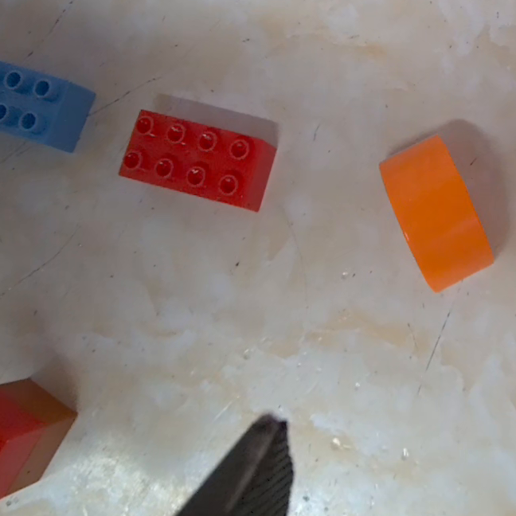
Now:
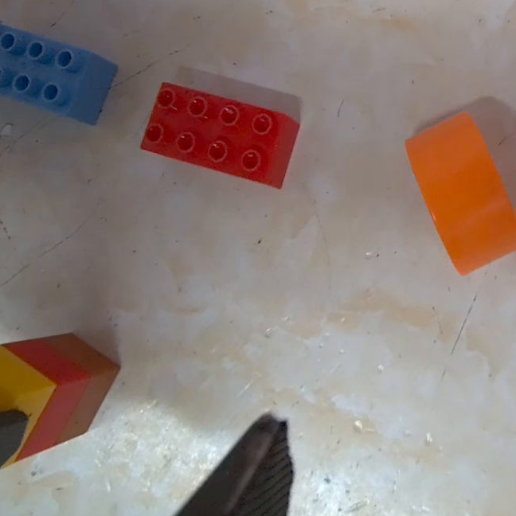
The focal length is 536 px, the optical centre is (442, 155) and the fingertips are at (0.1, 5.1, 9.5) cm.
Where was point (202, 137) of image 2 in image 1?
[179, 163]
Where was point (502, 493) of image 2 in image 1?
[477, 504]
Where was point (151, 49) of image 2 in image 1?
[129, 77]
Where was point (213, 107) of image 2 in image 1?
[191, 134]
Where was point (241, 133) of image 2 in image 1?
[219, 158]
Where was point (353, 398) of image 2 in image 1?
[330, 416]
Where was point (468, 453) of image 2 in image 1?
[444, 466]
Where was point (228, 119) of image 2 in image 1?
[205, 144]
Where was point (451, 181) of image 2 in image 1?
[424, 201]
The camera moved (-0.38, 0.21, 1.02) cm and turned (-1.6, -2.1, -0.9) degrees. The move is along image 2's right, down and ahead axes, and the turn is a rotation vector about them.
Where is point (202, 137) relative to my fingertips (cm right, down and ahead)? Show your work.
Same point in image 1: (179, 163)
Lens distortion: small
Without the rotation = (179, 163) rotated by (1.6, 2.1, 0.9) degrees = (203, 144)
Disparity in y = 144 − 137 = 7 px, too small to triangulate
Estimated depth ≈ 25.2 cm
Right of the camera = (x − centre x) × depth / focal length = (202 − 442) × 25.2 / 536 = -11.3 cm
Down from the camera = (y − centre y) × depth / focal length = (137 − 155) × 25.2 / 536 = -0.8 cm
From the fingertips = (right, down, depth) − fingertips = (-11.3, -0.8, 25.2) − (0.1, 5.1, 9.5) = (-11.4, -5.9, 15.7) cm
Is that point where the fingertips would close? no
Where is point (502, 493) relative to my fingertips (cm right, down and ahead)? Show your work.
Same point in image 1: (477, 504)
Lens distortion: small
Without the rotation = (477, 504) rotated by (1.6, 2.1, 0.9) degrees = (491, 485)
Disparity in x = 491 − 502 = -11 px
Pixels from centre = 491 − 442 = 49 px
Depth = (focal length × move right − pixels from centre × move ahead) / disparity = (536 × (-0.38) − 49 × 1.02) / (-11) = (-203.68 − 49.98) / (-11) = -253.66 / (-11) = 23.1 cm
Right of the camera ≈ 2.5 cm
Down from the camera ≈ 13.6 cm
From the fingertips = (right, down, depth) − fingertips = (2.5, 13.6, 23.1) − (0.1, 5.1, 9.5) = (2.4, 8.5, 13.6) cm
Is that point where the fingertips would close? no
